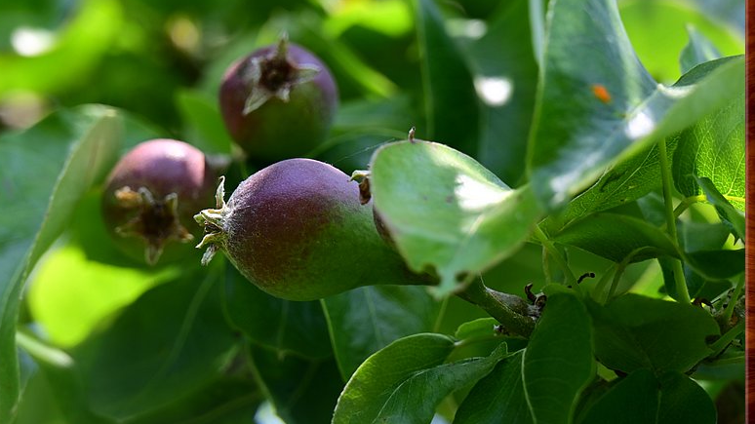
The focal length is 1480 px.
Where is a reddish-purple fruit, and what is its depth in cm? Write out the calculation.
Position in the image: (301, 234)
Edges: (200, 212), (430, 277)
Apparent size = √((430 - 200)² + (277 - 212)²) = 239 px
Real size ≈ 3.7 cm
Distance from the camera = focal length · real size / apparent size = 1480 · 3.7 / 239 = 22.9 cm
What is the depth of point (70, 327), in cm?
35.9
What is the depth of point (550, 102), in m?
0.211
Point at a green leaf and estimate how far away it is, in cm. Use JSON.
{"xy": [2, 241], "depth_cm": 28.9}
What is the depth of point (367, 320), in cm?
27.3
